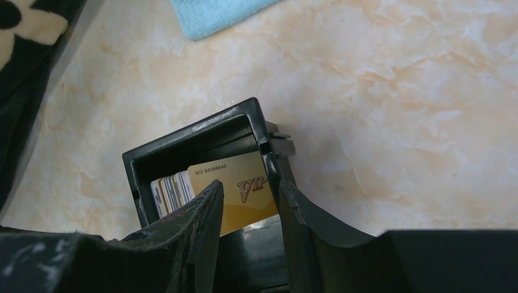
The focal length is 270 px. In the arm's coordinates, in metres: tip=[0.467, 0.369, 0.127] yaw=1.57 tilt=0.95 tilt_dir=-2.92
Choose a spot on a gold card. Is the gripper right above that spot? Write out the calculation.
Gold card: at (248, 204)
Spot straight below the gripper: (263, 181)
Offset right in the picture ≈ -0.020 m
Offset up in the picture ≈ -0.019 m
Picture right, in the arm's axes = (cos(yaw), sin(yaw)) = (cos(1.57), sin(1.57)) = (0.001, 1.000)
Picture up, in the arm's axes = (-sin(yaw), cos(yaw)) = (-1.000, 0.001)
Move = offset right · picture right + offset up · picture up = -0.020 · (0.001, 1.000) + (-0.019) · (-1.000, 0.001) = (0.019, -0.020) m
New position = tip + move = (0.467, 0.369) + (0.019, -0.020) = (0.486, 0.349) m
Length of the move = √(0.019² + (-0.020)²) = 0.028 m
Lined up (within 0.02 m)? 0.028 ≥ 0.02, so no
